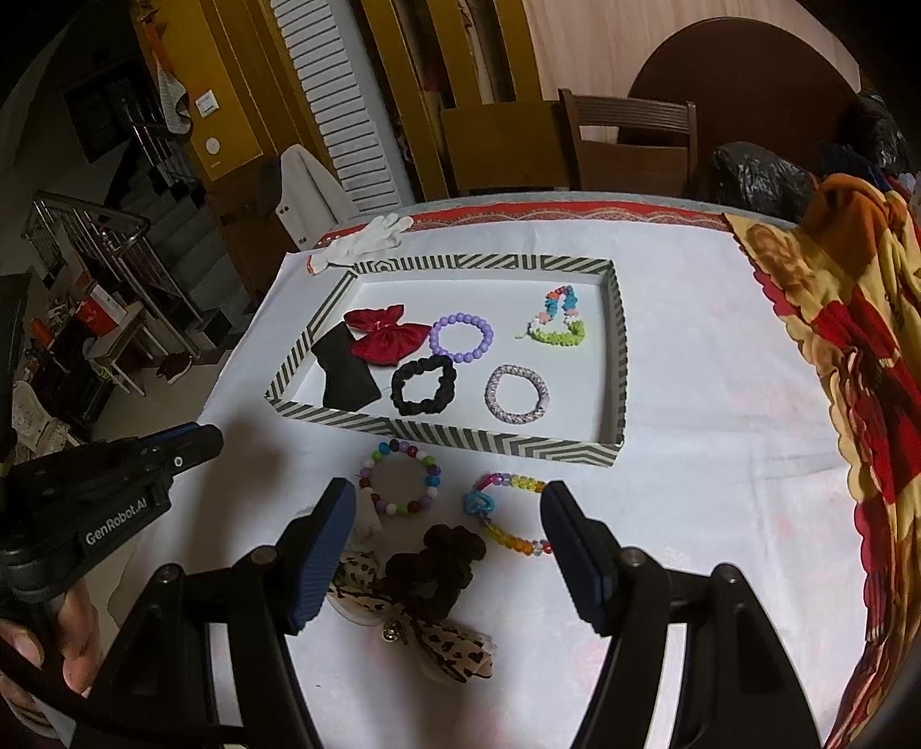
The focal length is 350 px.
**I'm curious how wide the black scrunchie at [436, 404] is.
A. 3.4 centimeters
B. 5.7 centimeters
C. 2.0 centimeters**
B.

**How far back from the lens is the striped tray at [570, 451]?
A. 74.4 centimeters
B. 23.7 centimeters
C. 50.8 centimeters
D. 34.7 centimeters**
B.

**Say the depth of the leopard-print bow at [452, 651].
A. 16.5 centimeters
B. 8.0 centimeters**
A.

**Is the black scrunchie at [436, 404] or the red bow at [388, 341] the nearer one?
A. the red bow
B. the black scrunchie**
B.

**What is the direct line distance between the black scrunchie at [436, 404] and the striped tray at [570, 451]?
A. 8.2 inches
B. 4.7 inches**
B.

